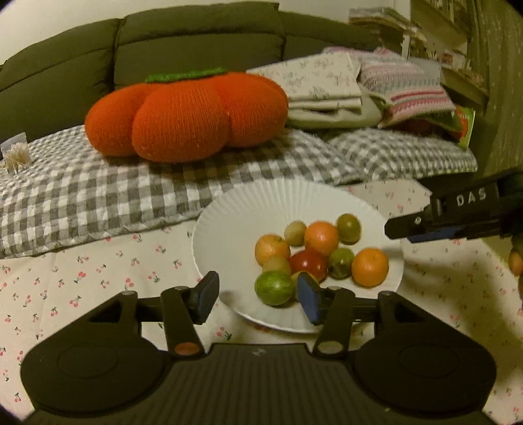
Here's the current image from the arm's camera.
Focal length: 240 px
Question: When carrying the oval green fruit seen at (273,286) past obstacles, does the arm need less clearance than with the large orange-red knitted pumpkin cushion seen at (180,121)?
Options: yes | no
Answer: yes

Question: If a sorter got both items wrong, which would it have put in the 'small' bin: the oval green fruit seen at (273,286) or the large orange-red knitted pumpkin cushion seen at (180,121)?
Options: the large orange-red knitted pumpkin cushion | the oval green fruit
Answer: the large orange-red knitted pumpkin cushion

